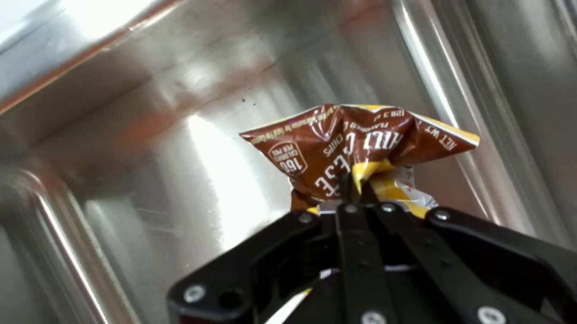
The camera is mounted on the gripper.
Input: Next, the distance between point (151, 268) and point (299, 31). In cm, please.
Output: 24.2 cm
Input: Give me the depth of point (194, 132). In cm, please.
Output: 27.4 cm
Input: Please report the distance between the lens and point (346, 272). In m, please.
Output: 0.086 m
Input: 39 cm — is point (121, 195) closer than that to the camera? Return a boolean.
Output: true
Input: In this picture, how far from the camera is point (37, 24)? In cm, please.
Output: 18.0 cm
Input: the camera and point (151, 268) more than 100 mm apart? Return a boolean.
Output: true
